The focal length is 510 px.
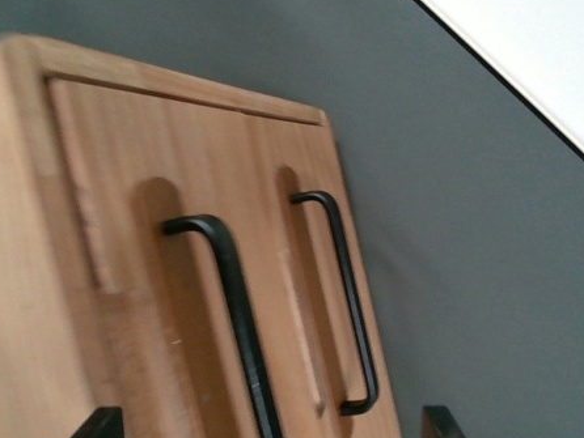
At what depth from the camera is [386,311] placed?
48.6cm

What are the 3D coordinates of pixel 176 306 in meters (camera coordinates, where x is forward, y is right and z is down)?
(0.233, -0.054, 0.041)

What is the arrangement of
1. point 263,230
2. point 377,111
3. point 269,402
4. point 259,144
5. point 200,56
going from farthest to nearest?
1. point 200,56
2. point 377,111
3. point 259,144
4. point 263,230
5. point 269,402

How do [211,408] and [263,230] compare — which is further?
[263,230]

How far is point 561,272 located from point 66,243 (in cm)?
38.6

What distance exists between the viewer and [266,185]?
345mm

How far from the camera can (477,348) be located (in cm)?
45.2

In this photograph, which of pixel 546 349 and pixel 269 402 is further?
pixel 546 349

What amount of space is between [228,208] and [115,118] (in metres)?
0.088

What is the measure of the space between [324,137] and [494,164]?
15.0cm

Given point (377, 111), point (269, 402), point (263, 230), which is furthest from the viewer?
point (377, 111)

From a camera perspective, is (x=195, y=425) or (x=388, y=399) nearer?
(x=195, y=425)

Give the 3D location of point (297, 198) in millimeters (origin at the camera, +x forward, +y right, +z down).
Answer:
(371, 4, -15)

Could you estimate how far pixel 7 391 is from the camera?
20.5 cm

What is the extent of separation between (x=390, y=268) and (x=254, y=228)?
20.5 centimetres

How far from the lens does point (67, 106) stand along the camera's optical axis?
0.203 m

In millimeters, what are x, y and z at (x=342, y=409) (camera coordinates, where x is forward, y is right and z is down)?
(367, 37, 142)

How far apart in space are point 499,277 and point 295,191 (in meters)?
0.201

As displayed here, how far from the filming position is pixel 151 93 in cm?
25.7

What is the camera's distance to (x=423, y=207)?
1.509 feet

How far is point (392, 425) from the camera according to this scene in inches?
18.49

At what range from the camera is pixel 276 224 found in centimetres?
34.6

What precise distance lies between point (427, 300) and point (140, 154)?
1.055 ft
